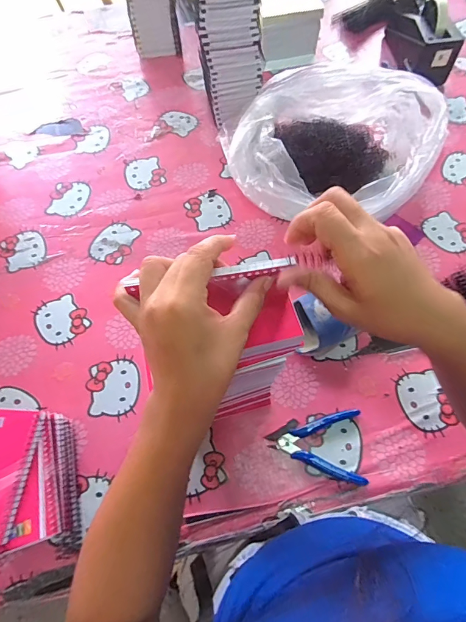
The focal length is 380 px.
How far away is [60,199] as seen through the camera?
0.693m

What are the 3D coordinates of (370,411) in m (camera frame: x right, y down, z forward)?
(0.182, 0.133, 0.505)

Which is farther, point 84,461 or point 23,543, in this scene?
point 84,461

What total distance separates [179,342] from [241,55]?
0.595 meters

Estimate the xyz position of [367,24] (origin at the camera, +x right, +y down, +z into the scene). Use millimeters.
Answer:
(311, -664, 860)

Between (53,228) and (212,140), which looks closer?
(53,228)

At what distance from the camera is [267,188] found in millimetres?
616

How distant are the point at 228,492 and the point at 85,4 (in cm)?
172.8

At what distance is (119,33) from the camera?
898 millimetres

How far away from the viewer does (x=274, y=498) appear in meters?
0.468

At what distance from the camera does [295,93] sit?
0.670 m

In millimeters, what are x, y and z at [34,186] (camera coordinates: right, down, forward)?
(-369, -231, 707)

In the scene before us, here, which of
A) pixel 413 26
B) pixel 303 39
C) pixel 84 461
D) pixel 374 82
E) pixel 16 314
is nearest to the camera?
pixel 84 461

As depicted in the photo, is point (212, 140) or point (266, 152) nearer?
point (266, 152)

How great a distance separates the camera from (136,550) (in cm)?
27.9

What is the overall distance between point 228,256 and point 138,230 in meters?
0.166

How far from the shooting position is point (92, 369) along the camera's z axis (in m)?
0.551

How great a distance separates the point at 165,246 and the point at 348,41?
0.693 meters

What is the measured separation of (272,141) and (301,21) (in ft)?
1.326

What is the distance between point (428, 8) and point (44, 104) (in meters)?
0.813

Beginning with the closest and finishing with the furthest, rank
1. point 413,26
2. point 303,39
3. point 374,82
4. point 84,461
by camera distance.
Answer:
point 84,461 < point 374,82 < point 413,26 < point 303,39

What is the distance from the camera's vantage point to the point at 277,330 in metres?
0.350

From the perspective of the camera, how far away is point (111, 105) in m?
0.794
